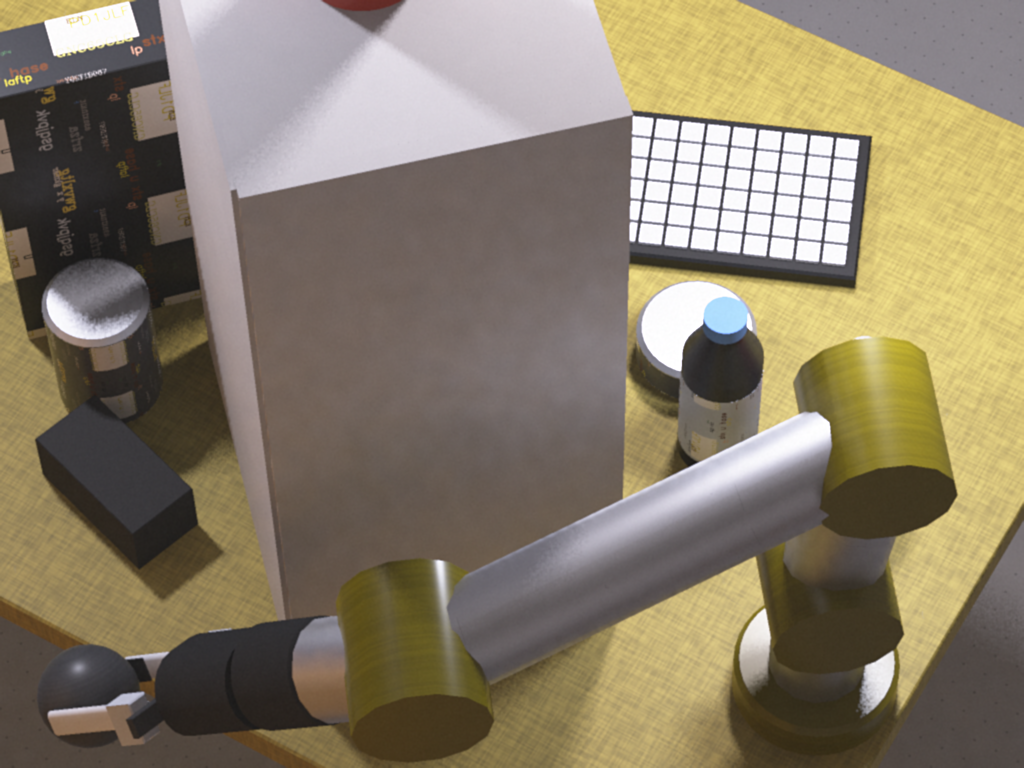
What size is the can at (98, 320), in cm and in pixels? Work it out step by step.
Physical size: about 11.1 cm
Opposite edges: (88, 259), (113, 412)
Size in pixels = sqrt((113 - 88)^2 + (412 - 259)^2) = 155 px
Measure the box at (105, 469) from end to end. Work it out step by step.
Physical size: about 11.6 cm
Opposite edges: (58, 422), (176, 540)
Size in pixels = sqrt((176 - 58)^2 + (540 - 422)^2) = 167 px
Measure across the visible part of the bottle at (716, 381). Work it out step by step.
Physical size: about 5.5 cm
Opposite edges: (680, 380), (761, 384)
Size in pixels = sqrt((761 - 680)^2 + (384 - 380)^2) = 81 px
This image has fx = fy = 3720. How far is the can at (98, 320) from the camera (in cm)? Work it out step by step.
Depth = focal length * physical size / size in pixels = 3720 * 11.1 / 155 = 266.4 cm
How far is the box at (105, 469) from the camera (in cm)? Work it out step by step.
Depth = focal length * physical size / size in pixels = 3720 * 11.6 / 167 = 258.4 cm
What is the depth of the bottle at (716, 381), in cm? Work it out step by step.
Depth = focal length * physical size / size in pixels = 3720 * 5.5 / 81 = 252.6 cm
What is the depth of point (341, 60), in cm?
208.8
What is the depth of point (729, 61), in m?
2.80
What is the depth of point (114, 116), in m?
2.48
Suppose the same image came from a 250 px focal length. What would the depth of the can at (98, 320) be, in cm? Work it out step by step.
Depth = focal length * physical size / size in pixels = 250 * 11.1 / 155 = 17.9 cm
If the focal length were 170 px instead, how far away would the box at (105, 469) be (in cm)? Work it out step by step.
Depth = focal length * physical size / size in pixels = 170 * 11.6 / 167 = 11.8 cm
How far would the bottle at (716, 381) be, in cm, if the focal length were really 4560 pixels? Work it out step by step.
Depth = focal length * physical size / size in pixels = 4560 * 5.5 / 81 = 309.6 cm
